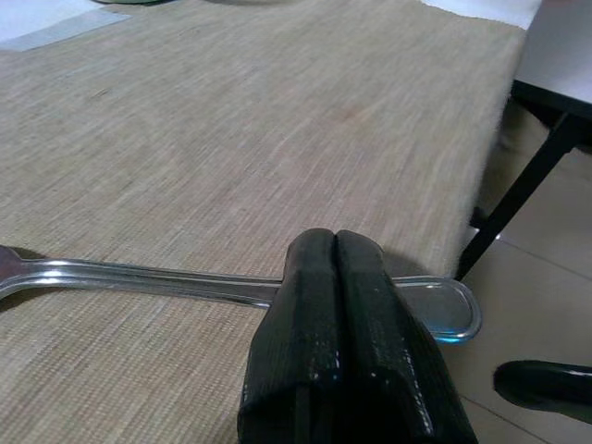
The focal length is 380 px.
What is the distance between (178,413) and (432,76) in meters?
0.203

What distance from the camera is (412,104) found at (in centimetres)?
18.6

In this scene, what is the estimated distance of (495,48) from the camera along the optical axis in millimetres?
241

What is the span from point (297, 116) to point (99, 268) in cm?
10.6

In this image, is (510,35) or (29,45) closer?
(29,45)

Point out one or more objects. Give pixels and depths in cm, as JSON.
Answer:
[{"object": "shiny steel spoon", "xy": [139, 278], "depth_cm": 10.7}]

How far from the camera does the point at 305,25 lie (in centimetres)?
23.8

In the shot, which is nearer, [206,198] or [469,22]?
[206,198]

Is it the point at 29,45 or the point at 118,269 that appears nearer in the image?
the point at 118,269

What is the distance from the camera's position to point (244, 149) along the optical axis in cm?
15.2

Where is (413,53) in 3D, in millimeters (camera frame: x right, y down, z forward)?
(70, -102, 225)

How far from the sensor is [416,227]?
13.2 centimetres

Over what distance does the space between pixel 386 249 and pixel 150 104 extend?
0.122 meters

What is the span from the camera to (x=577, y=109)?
41.3 centimetres

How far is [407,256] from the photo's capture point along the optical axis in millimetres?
122

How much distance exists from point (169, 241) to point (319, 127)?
0.279 feet

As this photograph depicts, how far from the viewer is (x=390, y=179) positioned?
147 mm

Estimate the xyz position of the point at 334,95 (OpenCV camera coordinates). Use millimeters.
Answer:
(18, -62, 185)
